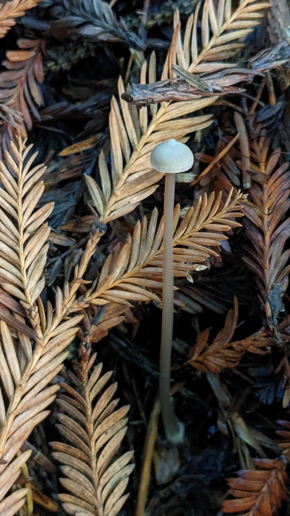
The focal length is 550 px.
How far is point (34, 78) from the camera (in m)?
0.168
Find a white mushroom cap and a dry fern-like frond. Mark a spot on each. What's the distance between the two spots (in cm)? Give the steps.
White mushroom cap: pixel (172, 157), depth ≈ 13.4 cm
Dry fern-like frond: pixel (148, 251), depth ≈ 14.6 cm
Offset in the image plane ≈ 2.3 cm
Depth offset = 14.6 - 13.4 = 1.2 cm
Total distance = √(offset in the image plane² + depth offset²) = √(2.3² + 1.2²) = 2.6 cm
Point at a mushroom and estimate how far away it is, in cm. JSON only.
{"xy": [169, 165], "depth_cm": 13.4}
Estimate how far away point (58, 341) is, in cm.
13.1
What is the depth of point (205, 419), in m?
0.159
